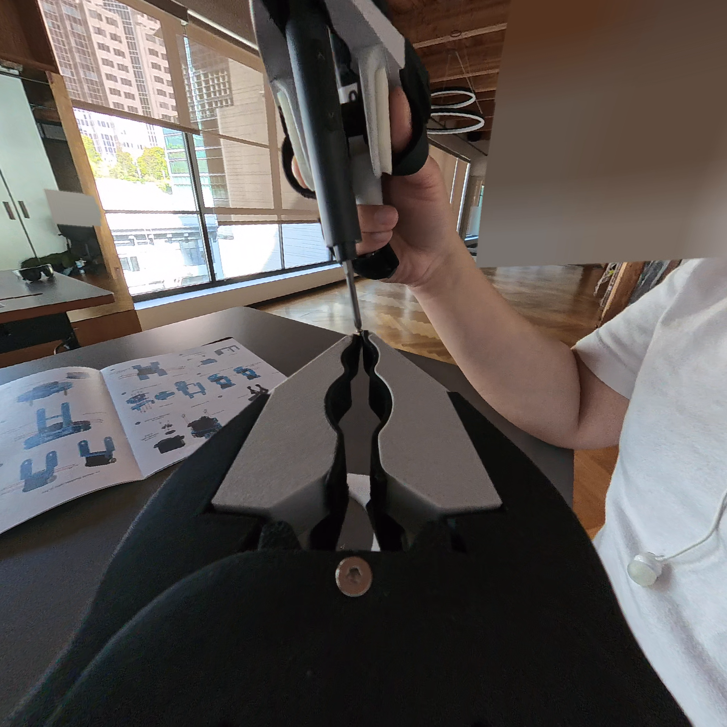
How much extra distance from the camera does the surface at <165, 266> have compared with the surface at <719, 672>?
3.24 metres

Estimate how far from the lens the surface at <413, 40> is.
3.76 metres

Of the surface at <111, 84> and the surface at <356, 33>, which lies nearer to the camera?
the surface at <356, 33>

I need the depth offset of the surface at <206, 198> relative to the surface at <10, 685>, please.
3.33 metres

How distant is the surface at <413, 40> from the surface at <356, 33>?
5.33 metres

